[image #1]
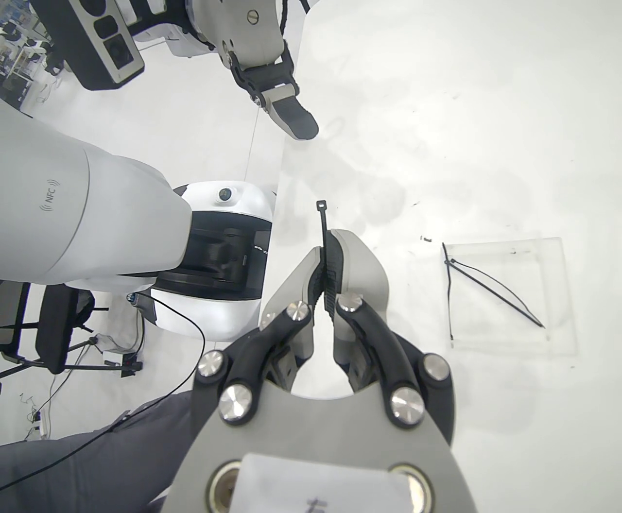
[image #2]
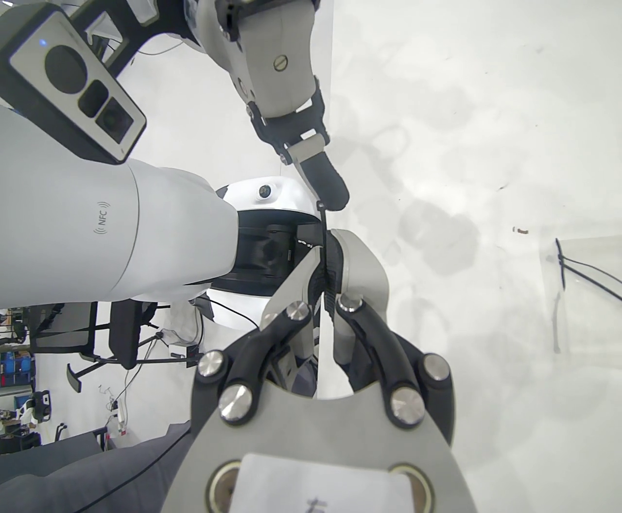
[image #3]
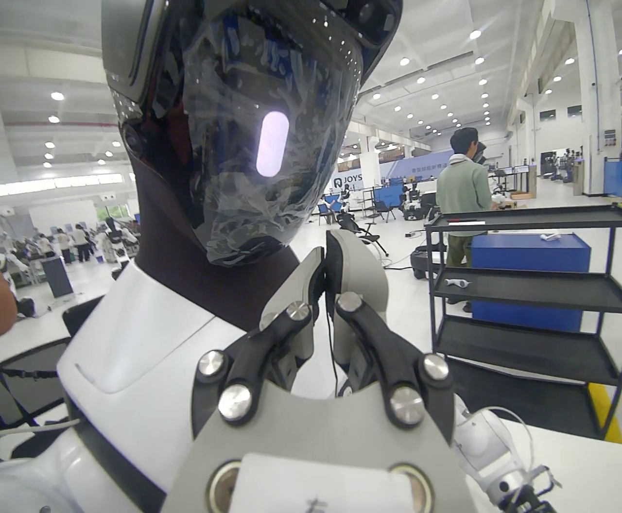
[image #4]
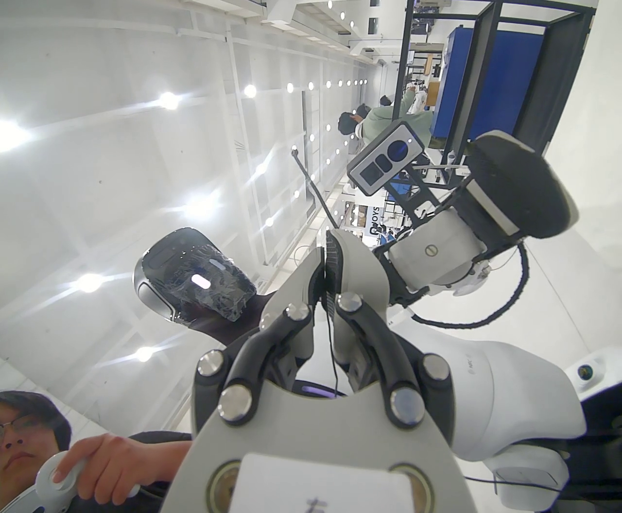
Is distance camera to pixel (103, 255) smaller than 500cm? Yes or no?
Yes.
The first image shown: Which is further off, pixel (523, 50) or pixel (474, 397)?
Pixel (523, 50).
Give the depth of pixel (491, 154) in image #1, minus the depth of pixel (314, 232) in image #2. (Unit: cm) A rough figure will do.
-52cm.
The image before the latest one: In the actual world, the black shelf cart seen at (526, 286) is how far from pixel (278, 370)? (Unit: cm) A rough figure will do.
~151cm.
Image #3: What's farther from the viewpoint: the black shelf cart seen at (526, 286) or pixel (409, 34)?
Pixel (409, 34).
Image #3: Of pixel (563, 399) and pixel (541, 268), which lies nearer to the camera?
Pixel (563, 399).
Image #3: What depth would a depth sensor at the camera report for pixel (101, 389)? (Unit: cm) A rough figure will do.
~15cm.
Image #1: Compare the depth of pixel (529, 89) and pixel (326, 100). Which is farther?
Pixel (326, 100).
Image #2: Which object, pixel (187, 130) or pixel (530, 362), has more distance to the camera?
Pixel (187, 130).
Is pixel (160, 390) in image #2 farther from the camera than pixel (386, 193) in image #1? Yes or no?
Yes.
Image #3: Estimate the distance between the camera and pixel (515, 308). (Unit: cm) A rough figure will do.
~137cm.
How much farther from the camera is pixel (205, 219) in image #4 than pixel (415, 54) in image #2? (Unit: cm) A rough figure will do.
375cm.
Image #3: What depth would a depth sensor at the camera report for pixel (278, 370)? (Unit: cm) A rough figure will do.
~8cm.
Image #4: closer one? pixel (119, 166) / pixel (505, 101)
Pixel (505, 101).
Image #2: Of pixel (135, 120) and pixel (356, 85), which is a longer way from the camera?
Pixel (356, 85).
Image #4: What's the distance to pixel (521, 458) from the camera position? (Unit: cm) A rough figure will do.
~36cm.
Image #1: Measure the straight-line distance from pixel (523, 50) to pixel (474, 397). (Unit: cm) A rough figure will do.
~38cm.
